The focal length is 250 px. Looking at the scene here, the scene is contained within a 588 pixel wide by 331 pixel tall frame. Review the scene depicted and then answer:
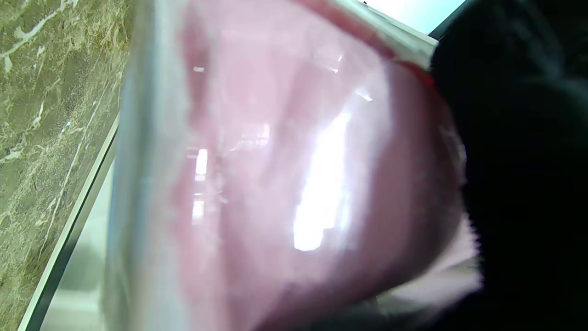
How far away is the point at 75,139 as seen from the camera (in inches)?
14.72

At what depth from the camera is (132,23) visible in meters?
0.44

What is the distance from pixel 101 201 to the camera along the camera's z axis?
0.53 meters

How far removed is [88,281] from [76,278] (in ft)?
0.07

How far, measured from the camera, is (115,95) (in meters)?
0.46

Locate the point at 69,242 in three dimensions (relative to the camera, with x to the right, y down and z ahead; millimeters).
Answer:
(-410, 149, 472)

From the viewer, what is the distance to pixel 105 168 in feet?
1.72

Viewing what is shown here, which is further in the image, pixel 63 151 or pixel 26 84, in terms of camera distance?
pixel 63 151

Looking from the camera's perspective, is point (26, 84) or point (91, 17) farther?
point (91, 17)

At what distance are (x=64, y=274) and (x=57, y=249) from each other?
0.08 m

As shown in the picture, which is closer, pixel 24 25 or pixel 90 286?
pixel 24 25

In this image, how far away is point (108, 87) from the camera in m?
0.42

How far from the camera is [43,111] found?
28.6cm

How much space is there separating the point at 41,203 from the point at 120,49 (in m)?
0.27

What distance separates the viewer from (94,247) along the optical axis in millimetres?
502

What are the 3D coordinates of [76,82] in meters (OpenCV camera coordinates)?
(-0.279, -0.109, 0.330)

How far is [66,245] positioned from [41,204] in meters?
0.18
